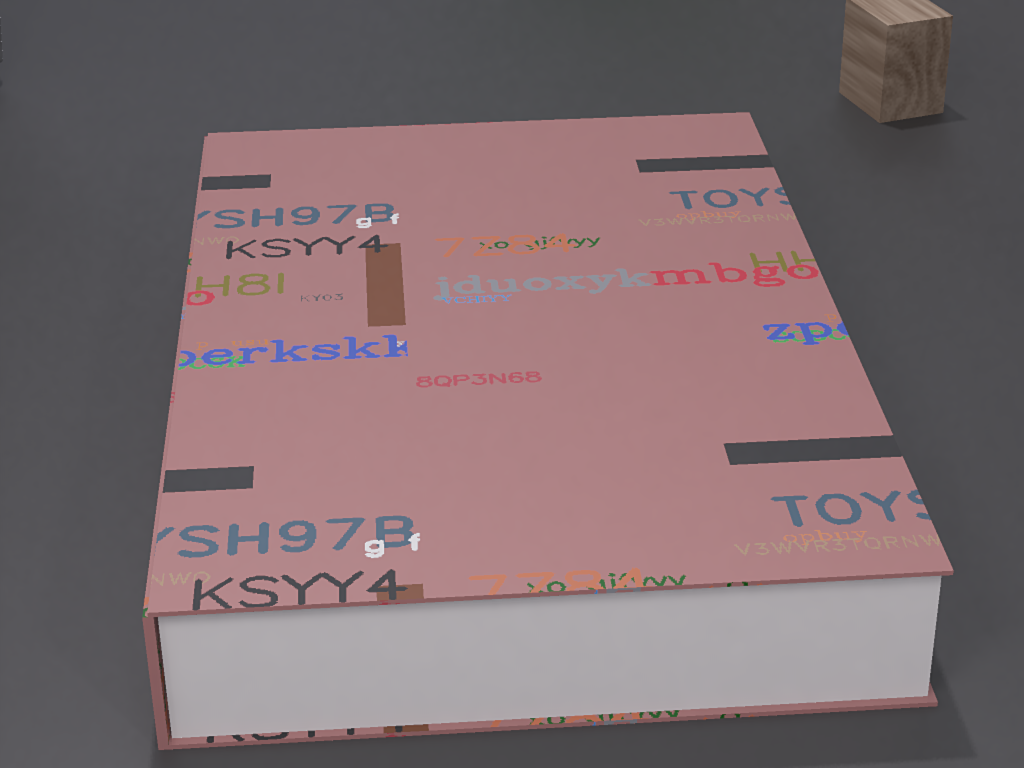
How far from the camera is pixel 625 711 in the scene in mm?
398

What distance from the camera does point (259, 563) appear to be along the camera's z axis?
389 millimetres

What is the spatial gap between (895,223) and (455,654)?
0.248m

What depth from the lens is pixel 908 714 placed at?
399 mm

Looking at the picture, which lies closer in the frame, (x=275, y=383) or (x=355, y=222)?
(x=275, y=383)

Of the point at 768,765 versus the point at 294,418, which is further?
the point at 294,418

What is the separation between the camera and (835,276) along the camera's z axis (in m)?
0.556

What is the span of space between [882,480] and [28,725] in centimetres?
17.3

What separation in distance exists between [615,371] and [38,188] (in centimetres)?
23.3

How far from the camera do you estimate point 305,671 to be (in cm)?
38.7

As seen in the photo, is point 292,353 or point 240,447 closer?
point 240,447

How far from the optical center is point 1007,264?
1.841 feet

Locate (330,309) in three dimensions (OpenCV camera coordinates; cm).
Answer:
(-4.1, -1.7, 47.5)

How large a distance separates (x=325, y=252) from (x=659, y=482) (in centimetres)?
12.6

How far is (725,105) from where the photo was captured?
658 mm

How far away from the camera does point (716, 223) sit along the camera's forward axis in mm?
512

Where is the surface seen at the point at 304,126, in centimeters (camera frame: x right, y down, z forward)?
(-6.5, -8.0, 64.7)

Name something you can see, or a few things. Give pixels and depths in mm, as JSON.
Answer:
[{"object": "book", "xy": [520, 444], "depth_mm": 424}]
